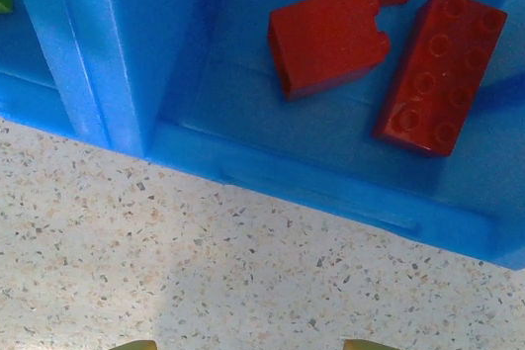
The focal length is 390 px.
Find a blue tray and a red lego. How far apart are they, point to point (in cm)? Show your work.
Blue tray: at (157, 63), depth ≈ 12.0 cm
Red lego: at (456, 32), depth ≈ 16.1 cm
Difference across the image ≈ 12.0 cm
Depth difference = 16.1 − 12.0 = 4.1 cm
Total distance = √(difference across the image² + depth difference²) = √(12.0² + 4.1²) = 12.7 cm
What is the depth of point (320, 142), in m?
0.187
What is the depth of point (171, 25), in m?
0.123
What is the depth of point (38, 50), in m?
0.185
